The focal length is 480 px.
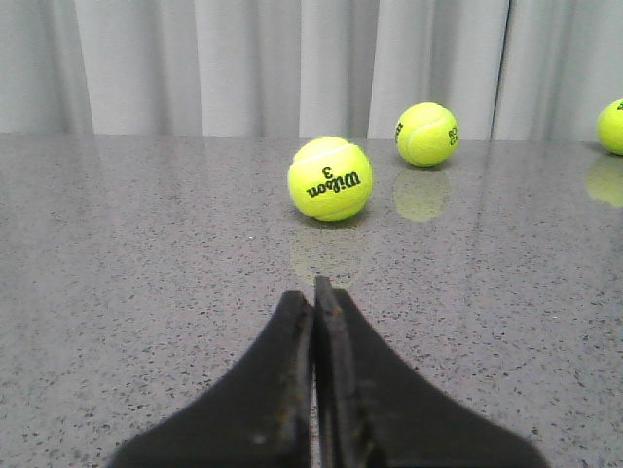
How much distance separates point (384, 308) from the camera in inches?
10.93

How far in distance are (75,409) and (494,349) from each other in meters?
0.199

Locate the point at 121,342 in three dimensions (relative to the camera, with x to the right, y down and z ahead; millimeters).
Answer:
(-100, 68, 251)

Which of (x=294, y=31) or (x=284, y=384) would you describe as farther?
(x=294, y=31)

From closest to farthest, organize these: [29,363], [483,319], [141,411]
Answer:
[141,411] → [29,363] → [483,319]

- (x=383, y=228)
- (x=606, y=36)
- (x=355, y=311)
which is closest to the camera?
(x=355, y=311)

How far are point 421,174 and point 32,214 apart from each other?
370 mm

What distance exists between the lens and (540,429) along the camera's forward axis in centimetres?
19.7

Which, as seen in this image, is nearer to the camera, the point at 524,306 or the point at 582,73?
the point at 524,306

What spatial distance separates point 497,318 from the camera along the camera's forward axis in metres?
0.267

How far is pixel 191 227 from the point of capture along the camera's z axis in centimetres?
38.6

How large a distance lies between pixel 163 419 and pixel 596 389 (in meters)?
0.190

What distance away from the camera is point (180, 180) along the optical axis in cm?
49.4

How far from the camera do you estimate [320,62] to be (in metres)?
0.611

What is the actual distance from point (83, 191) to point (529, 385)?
417 millimetres

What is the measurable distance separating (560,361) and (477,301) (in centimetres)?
5.7

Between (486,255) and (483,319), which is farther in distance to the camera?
(486,255)

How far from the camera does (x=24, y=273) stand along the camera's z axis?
1.051 ft

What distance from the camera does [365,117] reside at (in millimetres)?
643

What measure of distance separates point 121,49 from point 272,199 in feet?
1.104

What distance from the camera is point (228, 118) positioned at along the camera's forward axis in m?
0.650

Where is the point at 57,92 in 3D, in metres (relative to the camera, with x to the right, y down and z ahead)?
(-0.346, -0.163, 0.655)

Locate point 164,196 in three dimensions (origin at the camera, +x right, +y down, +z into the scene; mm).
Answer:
(-139, -15, 452)
